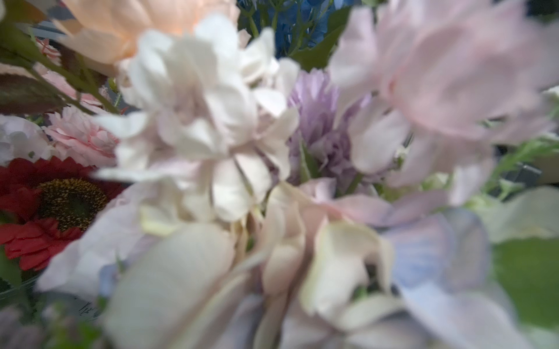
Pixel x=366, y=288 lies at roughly 0.058 m from the camera.
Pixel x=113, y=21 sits 0.075 m from the camera.
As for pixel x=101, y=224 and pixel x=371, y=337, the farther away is pixel x=101, y=224.
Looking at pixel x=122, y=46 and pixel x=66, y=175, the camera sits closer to pixel x=122, y=46.
